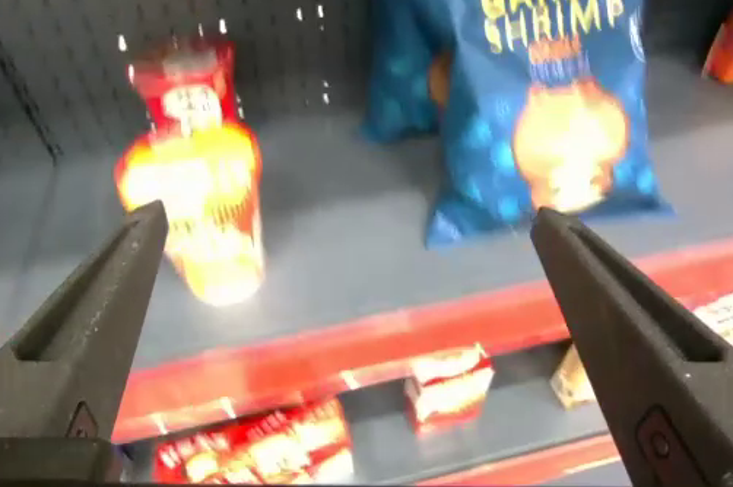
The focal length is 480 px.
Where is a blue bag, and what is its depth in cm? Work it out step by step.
Pixel: (555, 102)
Endpoints: (448, 108), (644, 104)
Span in the image = √((644 - 448)² + (108 - 104)²) = 196 px
Real span ≈ 14.9 cm
Depth = focal length · real span / span in the image = 480 · 14.9 / 196 = 36.5 cm
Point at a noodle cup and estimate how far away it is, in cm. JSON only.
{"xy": [197, 204], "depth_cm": 32.0}
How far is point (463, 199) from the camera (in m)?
0.39
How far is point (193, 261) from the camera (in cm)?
35.0
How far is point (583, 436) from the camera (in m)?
0.70
